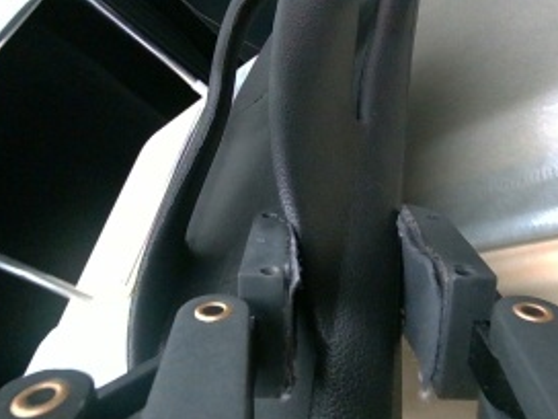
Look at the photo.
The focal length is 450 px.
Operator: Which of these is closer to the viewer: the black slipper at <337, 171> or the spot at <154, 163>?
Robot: black slipper at <337, 171>
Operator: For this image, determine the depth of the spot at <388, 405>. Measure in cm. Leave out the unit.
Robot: 7.6
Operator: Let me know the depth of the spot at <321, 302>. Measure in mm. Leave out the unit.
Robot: 86
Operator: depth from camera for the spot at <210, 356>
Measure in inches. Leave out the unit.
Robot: 2.4
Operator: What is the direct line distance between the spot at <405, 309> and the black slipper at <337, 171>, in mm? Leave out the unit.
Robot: 34
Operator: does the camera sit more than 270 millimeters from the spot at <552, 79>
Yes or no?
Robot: No.
